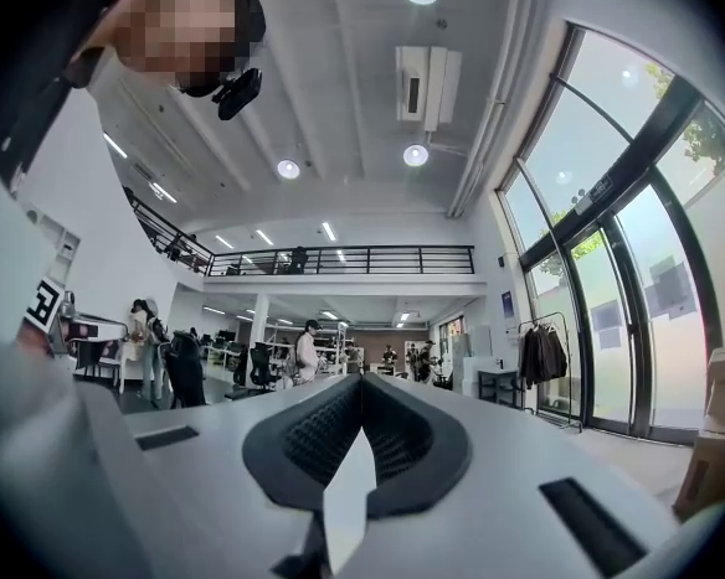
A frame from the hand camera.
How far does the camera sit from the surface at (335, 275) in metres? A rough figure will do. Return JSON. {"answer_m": 4.4}
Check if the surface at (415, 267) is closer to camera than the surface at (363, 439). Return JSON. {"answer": false}
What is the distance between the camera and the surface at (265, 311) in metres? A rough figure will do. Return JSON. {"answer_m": 4.4}
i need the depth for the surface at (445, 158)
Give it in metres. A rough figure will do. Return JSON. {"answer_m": 4.1}
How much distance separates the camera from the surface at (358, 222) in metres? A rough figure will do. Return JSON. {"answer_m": 5.1}
